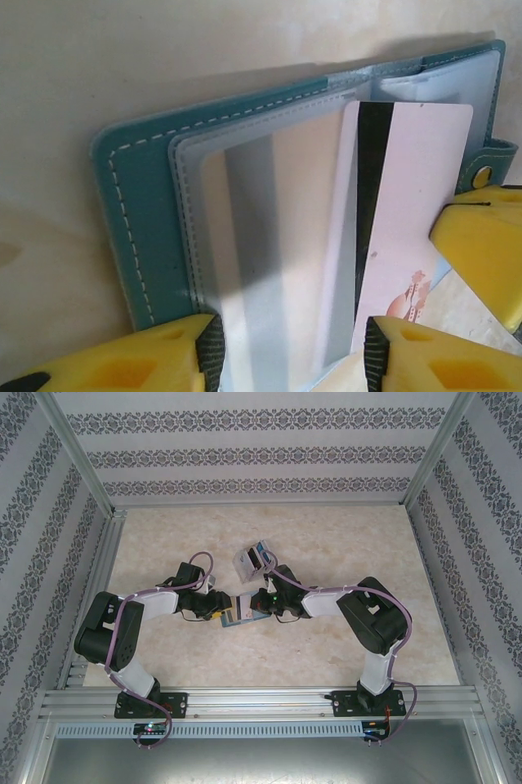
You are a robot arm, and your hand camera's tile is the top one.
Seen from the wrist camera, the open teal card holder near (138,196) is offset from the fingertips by 0.029 meters left.
